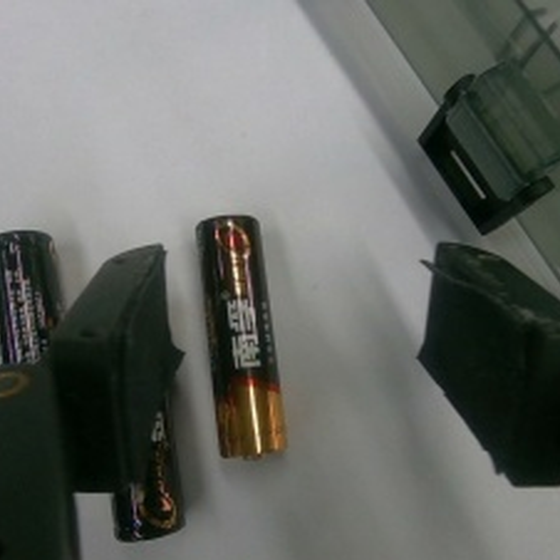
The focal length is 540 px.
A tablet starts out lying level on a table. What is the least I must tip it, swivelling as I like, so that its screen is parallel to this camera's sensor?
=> 11 degrees.
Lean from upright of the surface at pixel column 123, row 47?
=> 90 degrees.
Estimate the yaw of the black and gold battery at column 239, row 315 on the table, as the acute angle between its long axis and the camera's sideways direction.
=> 83 degrees.
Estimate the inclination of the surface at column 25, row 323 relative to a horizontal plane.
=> 9 degrees.
